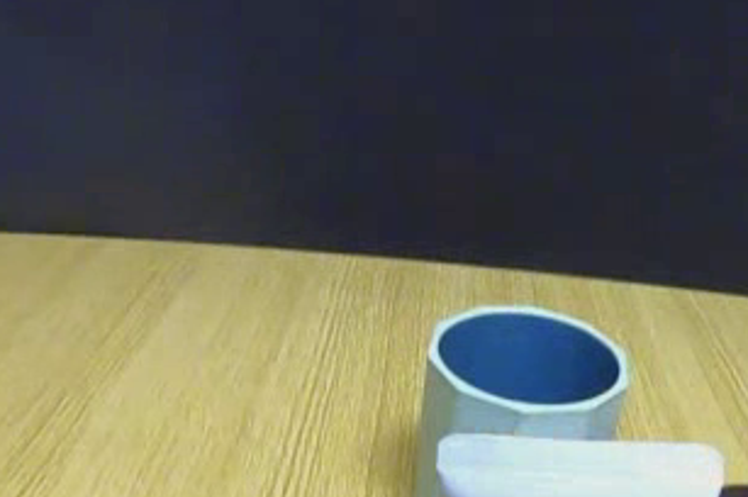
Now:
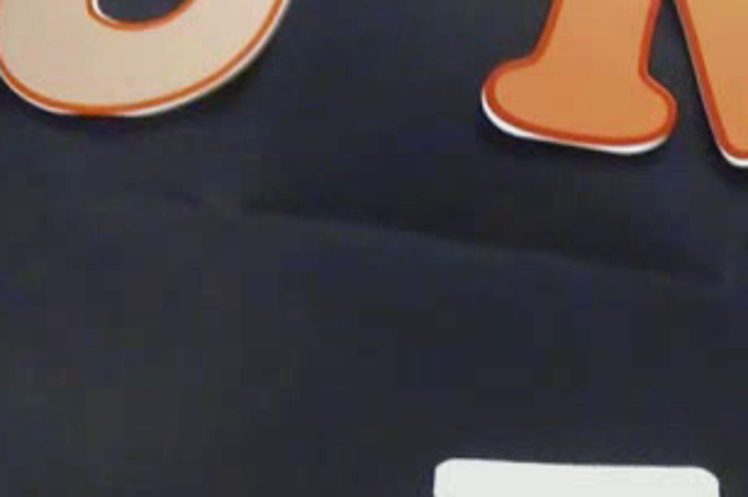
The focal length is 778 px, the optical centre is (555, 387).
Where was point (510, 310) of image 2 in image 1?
out of view
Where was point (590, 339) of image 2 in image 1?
out of view
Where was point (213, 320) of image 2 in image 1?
out of view
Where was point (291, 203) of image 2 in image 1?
out of view
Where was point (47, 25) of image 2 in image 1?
out of view
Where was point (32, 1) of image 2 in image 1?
out of view
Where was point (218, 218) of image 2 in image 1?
out of view
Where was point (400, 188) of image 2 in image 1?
out of view
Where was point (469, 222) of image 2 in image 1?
out of view
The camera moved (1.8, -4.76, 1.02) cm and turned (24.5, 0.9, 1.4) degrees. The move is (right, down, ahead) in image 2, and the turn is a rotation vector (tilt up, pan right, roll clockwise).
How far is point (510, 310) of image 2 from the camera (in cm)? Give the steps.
In image 1: out of view, so can't triangulate
Estimated depth ≈ 51.5 cm
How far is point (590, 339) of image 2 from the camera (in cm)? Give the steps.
In image 1: out of view, so can't triangulate
Estimated depth ≈ 52.5 cm
